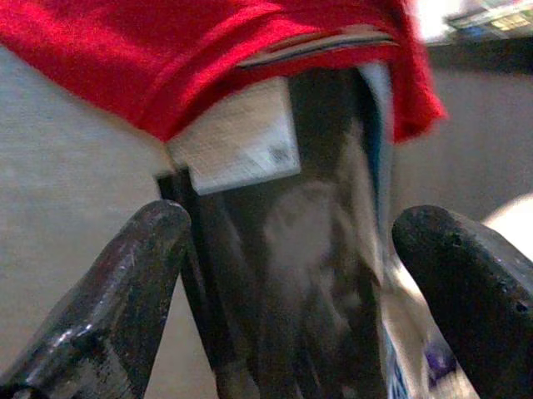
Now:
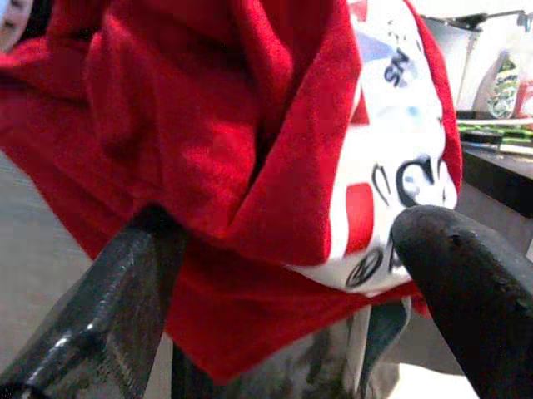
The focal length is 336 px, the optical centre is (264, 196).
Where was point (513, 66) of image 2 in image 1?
out of view
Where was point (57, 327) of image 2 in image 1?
on the gripper
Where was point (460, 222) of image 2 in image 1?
on the gripper
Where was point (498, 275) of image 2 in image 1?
on the gripper
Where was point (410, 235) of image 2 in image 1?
on the gripper
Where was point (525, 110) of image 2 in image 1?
out of view
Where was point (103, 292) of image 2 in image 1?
on the gripper
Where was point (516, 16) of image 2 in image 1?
out of view
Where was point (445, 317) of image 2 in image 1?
on the gripper
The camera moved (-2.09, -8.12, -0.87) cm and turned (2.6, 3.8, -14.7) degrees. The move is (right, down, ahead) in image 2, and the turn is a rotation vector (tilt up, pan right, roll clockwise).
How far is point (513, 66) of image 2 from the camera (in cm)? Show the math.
In image 1: out of view, so can't triangulate
Depth ~ 83.0 cm
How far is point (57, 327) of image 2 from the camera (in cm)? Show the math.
In image 1: it moves with the camera, so can't triangulate
Depth ~ 5.4 cm
